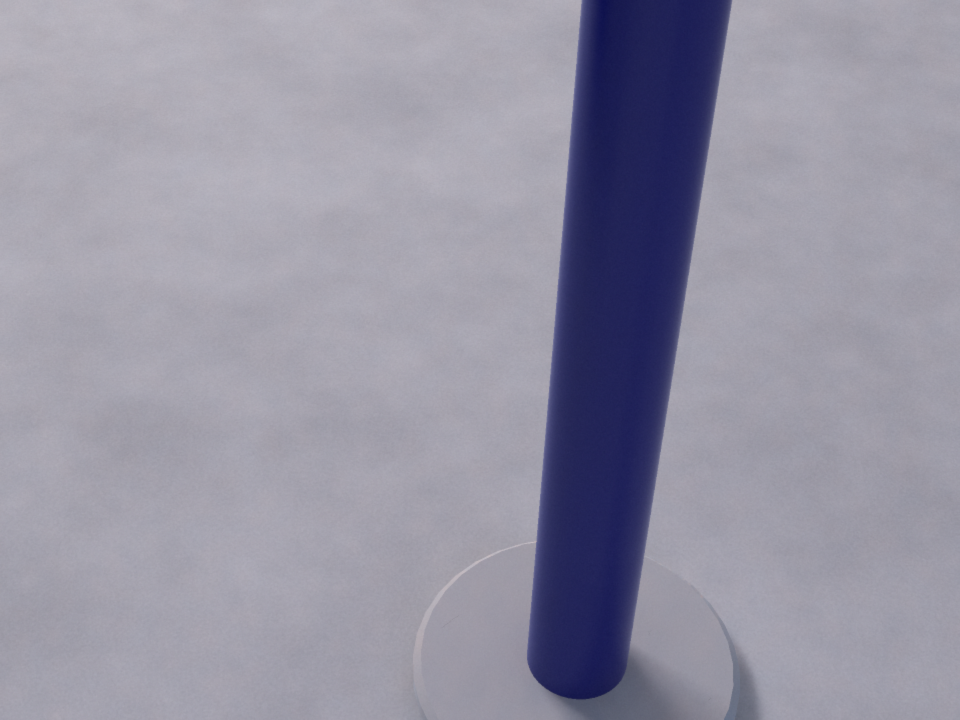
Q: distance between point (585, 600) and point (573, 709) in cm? 3.8
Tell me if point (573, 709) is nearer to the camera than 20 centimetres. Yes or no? no
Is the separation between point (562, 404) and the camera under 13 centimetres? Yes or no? no
